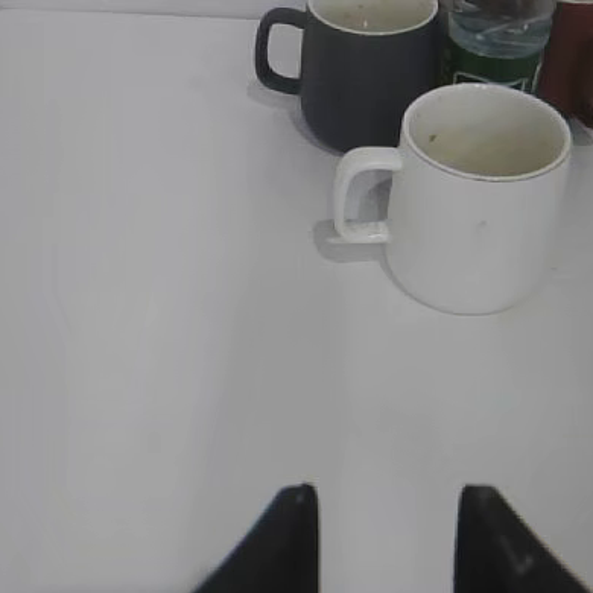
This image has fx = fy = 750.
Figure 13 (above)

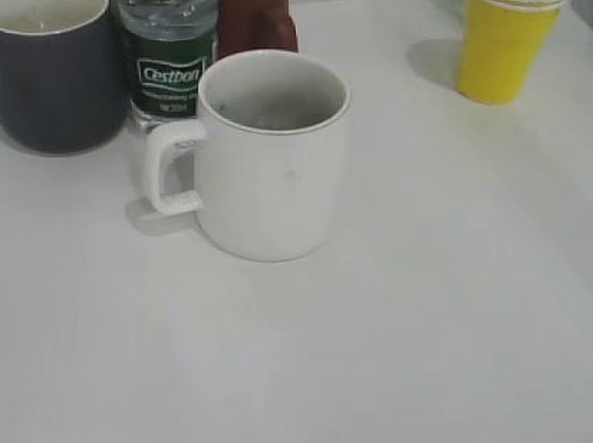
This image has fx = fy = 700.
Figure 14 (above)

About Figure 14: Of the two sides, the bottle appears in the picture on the left.
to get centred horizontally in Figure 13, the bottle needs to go left.
